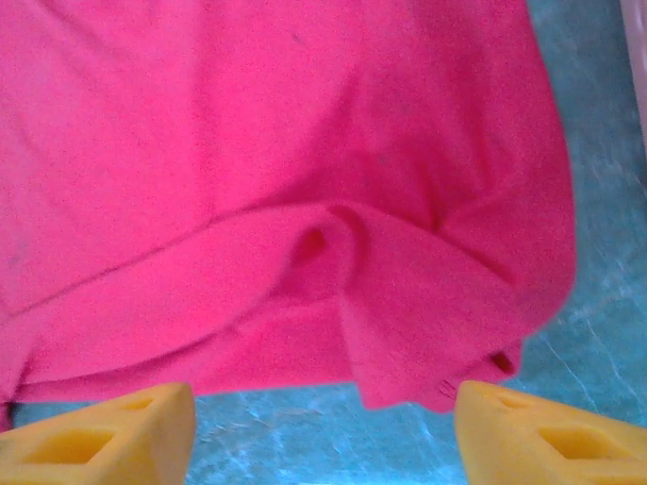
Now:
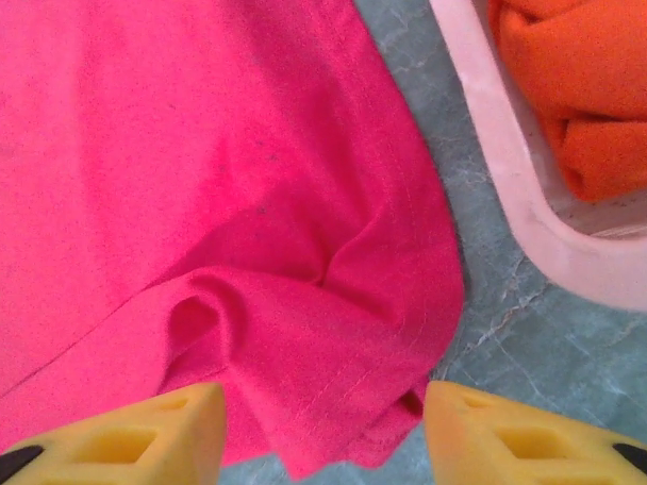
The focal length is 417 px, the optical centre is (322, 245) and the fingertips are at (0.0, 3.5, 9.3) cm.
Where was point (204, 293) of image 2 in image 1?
[339, 222]
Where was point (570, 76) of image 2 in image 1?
out of view
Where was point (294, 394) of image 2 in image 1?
[395, 331]
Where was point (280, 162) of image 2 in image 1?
[409, 115]
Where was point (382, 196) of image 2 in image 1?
[510, 167]
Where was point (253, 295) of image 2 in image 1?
[382, 233]
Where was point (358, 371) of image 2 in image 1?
[459, 323]
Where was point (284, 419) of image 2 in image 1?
[379, 352]
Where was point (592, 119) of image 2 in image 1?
out of view
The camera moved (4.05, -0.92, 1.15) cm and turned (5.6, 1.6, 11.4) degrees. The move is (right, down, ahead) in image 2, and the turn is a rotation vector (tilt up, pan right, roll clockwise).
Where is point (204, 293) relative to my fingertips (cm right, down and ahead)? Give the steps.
Match in image 1: (339, 222)
Lens distortion: small
With the camera's turn undone = (339, 222) rotated by (-5.6, -1.6, -11.4) degrees = (327, 261)
Parallax in x = 327 - 204 = 123 px
Pixels from centre = 327 - 322 = 5 px
Depth = (focal length * move right - pixels from centre * move ahead) / parallax = (417 * 4.05 - 5 * 1.15) / 123 = (1688.85 - 5.75) / 123 = 1683.1 / 123 = 13.7 cm
Right of the camera = (x - centre x) * depth / focal length = (204 - 322) * 13.7 / 417 = -3.9 cm
Down from the camera = (y - centre y) * depth / focal length = (293 - 245) * 13.7 / 417 = 1.6 cm
Offset = (right, down, depth) - fingertips = (-3.9, 1.6, 13.7) - (0.0, 3.5, 9.3) = (-3.9, -1.9, 4.4) cm
Between the fingers? no
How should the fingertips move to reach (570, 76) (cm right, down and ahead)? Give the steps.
Match in image 1: out of view, so can't triangulate
Estimated depth: about 11.1 cm
Right of the camera = (x - centre x) * depth / focal length = (570 - 322) * 11.1 / 417 = 6.6 cm
Down from the camera = (y - centre y) * depth / focal length = (76 - 245) * 11.1 / 417 = -4.5 cm
Offset = (right, down, depth) - fingertips = (6.6, -4.5, 11.1) - (0.0, 3.5, 9.3) = (6.6, -8.0, 1.8) cm
Between the fingers? no
